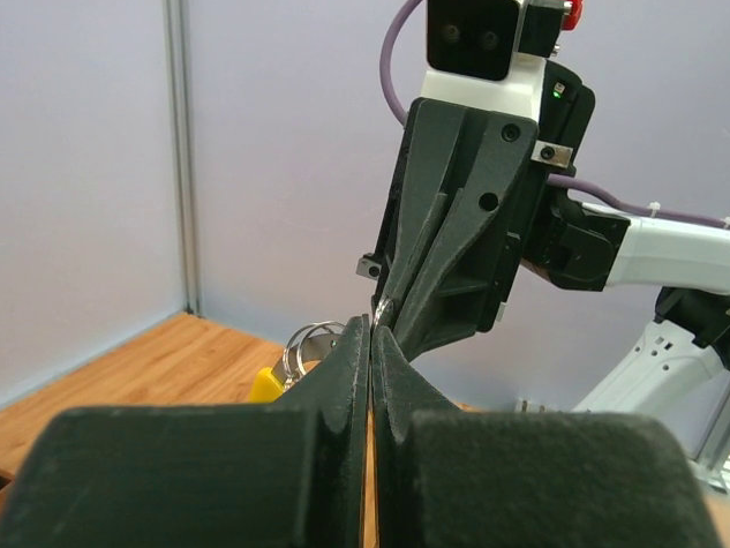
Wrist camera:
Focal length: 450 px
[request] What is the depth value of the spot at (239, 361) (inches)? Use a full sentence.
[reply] In camera coordinates, the spot at (239, 361) has a depth of 33.2 in.
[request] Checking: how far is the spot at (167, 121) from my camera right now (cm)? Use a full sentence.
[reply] The spot at (167, 121) is at a depth of 86.9 cm.
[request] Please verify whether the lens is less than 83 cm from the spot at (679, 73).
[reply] Yep.
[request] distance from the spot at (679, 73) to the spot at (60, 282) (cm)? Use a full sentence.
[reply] A straight line from the spot at (679, 73) to the spot at (60, 282) would be 96.8 cm long.
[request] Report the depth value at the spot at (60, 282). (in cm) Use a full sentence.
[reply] From where the picture was taken, the spot at (60, 282) is about 74.4 cm away.
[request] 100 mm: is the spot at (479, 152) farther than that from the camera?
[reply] Yep.
